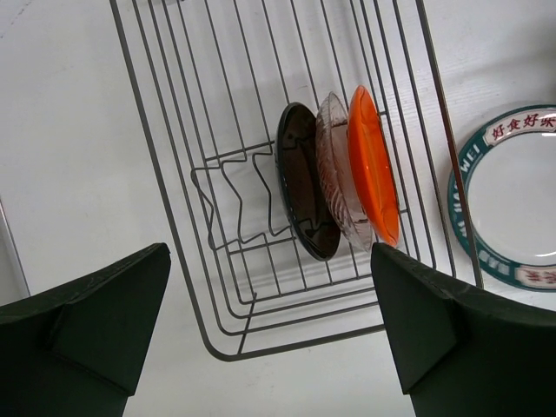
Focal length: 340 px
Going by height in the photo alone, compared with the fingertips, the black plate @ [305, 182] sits higher.
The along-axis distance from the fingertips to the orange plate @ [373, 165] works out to 116 mm.
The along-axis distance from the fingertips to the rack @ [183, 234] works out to 158 mm.
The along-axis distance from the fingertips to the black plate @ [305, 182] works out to 121 mm.
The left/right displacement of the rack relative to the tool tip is 110 mm to the left.
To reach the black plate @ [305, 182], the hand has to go right.
